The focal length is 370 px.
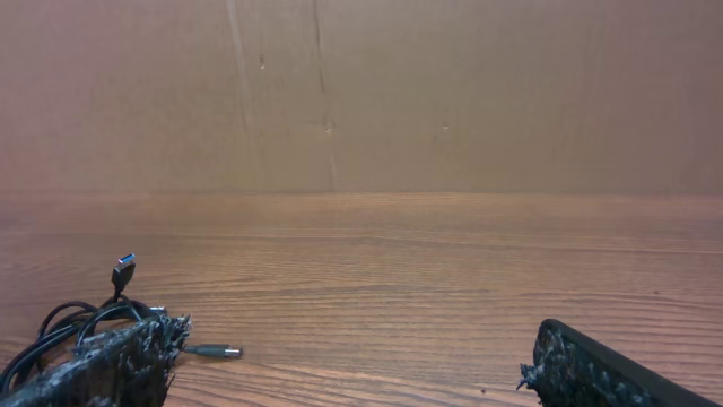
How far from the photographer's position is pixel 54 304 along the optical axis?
421 mm

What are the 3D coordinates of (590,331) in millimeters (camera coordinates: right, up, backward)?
(206, -115, -322)

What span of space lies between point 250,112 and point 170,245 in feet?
0.833

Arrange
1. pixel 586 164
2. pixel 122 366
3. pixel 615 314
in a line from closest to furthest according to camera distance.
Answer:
pixel 122 366, pixel 615 314, pixel 586 164

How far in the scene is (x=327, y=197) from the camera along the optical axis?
64.1 cm

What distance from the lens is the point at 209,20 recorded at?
0.579 metres

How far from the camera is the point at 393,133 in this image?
598 millimetres

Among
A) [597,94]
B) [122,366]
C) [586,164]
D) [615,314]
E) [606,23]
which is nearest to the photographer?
[122,366]

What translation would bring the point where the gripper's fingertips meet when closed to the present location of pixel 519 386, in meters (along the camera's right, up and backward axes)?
(0.124, -0.107, -0.186)

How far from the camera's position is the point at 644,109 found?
51.7cm

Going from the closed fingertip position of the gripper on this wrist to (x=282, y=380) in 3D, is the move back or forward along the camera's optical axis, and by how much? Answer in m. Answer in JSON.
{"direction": "forward", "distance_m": 0.209}

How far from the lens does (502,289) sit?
38.4cm

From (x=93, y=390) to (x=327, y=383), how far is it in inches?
10.24

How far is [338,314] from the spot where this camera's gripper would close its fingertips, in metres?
0.287

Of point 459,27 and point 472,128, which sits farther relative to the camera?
point 472,128

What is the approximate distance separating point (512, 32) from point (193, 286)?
1.760ft

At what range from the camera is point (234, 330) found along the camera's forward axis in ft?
1.186

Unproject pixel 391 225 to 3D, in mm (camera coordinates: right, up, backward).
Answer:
(48, -34, -529)

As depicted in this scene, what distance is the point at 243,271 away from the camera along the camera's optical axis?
453mm

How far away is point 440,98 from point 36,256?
25.32 inches

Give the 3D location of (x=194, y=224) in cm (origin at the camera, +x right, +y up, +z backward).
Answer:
(-26.1, -3.6, -58.4)

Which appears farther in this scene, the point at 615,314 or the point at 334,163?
the point at 334,163

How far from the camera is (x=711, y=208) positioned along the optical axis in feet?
1.654

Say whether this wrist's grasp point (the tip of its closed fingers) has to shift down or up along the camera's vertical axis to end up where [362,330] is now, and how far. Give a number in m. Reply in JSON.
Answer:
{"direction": "down", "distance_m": 0.087}

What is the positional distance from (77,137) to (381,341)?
733 mm

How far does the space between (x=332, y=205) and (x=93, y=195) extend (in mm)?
525
